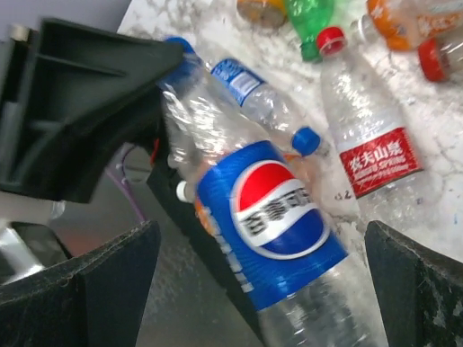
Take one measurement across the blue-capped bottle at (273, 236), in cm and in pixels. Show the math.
Real span ~ 5.3 cm
Opposite edges: (229, 259), (320, 214)
Apparent span = sqrt((320 - 229)**2 + (259 - 214)**2) = 102 px
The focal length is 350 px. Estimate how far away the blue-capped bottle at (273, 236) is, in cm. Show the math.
Depth = focal length * real span / apparent span = 350 * 5.3 / 102 = 18.2 cm
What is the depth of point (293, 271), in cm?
17.1
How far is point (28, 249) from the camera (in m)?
0.21
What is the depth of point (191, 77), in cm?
20.5
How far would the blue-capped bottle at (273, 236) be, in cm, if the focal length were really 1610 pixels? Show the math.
Depth = focal length * real span / apparent span = 1610 * 5.3 / 102 = 83.7 cm
